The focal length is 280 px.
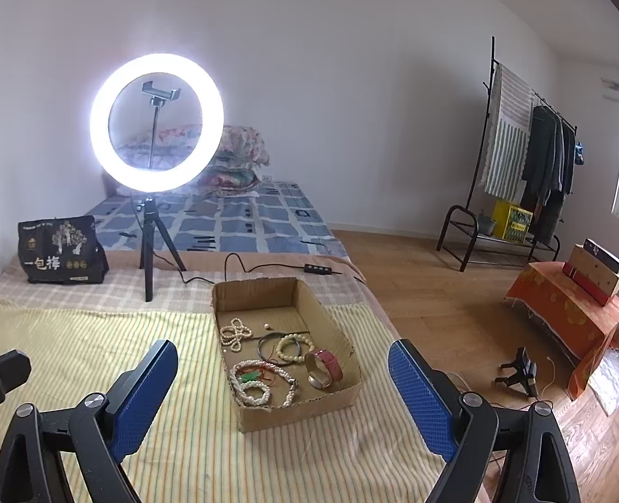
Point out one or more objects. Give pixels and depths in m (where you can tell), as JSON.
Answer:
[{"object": "jewelry", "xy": [274, 362], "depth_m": 0.400}, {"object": "bed", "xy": [60, 339], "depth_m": 0.320}, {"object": "ring light", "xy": [156, 123]}, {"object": "cardboard box", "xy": [301, 405], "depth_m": 0.284}]

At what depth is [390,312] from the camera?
3.828ft

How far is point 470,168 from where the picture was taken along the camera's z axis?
1.954 metres

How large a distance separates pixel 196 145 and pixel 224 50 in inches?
53.43

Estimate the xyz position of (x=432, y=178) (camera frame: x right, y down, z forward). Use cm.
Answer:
(94.0, -55.9, 193.8)

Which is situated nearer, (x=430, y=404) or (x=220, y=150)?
(x=430, y=404)

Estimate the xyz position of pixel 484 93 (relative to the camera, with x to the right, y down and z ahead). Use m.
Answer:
(1.438, -1.277, 1.665)

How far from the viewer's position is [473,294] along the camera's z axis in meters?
1.425

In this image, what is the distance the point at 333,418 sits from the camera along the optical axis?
32.8 centimetres

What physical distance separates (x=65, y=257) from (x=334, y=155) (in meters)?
1.601

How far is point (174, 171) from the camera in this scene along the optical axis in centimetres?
44.8

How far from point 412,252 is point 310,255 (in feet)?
4.147

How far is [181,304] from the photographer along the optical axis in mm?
490

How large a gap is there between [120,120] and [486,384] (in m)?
2.023

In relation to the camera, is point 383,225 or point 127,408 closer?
point 127,408

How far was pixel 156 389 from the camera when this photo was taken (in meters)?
0.079

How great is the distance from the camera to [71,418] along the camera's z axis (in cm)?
4.5
